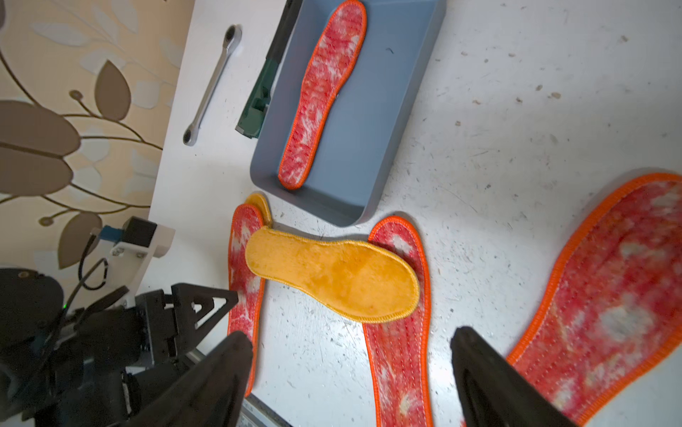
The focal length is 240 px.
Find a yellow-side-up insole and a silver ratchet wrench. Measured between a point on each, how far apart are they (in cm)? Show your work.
Yellow-side-up insole: pixel (349, 273), depth ≈ 26.2 cm
Silver ratchet wrench: pixel (233, 34), depth ≈ 43.9 cm
Gap across the image ≈ 42.2 cm
Depth gap = 43.9 − 26.2 = 17.7 cm
Straight-line distance = √(gap across the image² + depth gap²) = √(42.2² + 17.7²) = 45.8 cm
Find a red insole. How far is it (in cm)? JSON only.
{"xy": [339, 43], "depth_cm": 31.1}
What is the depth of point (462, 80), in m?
0.241
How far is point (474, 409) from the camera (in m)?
0.080
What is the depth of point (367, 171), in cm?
27.7
